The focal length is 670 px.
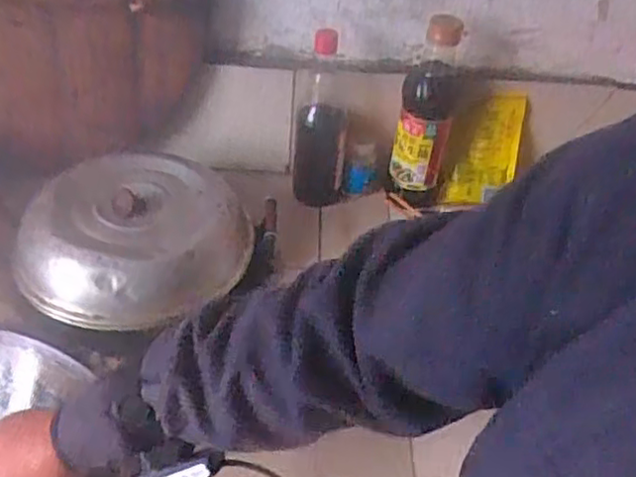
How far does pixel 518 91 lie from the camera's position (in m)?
0.949

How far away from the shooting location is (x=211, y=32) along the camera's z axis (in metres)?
0.895

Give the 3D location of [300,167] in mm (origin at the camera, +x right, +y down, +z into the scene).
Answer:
(-24, -99, 933)

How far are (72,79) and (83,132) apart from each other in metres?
0.081

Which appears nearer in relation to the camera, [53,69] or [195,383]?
[195,383]

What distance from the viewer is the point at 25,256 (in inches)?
29.94

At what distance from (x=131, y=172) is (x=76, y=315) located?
196 millimetres

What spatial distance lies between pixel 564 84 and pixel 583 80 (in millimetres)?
30

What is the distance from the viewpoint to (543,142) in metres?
1.008

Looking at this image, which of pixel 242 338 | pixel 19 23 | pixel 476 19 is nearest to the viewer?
pixel 242 338

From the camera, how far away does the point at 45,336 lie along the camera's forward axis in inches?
28.85

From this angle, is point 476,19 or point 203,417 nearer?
point 203,417

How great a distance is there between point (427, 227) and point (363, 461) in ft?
1.063

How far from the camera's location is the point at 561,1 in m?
0.908

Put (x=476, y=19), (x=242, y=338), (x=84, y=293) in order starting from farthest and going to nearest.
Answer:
(x=476, y=19)
(x=84, y=293)
(x=242, y=338)

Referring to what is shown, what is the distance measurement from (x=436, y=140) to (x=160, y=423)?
577 millimetres

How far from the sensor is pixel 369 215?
101.9 centimetres

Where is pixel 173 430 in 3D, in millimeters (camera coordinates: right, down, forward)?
(-104, 139, 481)

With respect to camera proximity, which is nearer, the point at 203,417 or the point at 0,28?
the point at 203,417

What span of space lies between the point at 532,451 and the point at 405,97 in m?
0.718

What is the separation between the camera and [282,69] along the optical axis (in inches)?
35.56

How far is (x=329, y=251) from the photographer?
3.402 feet

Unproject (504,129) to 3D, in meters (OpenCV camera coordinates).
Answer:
(0.271, -0.159, 0.966)
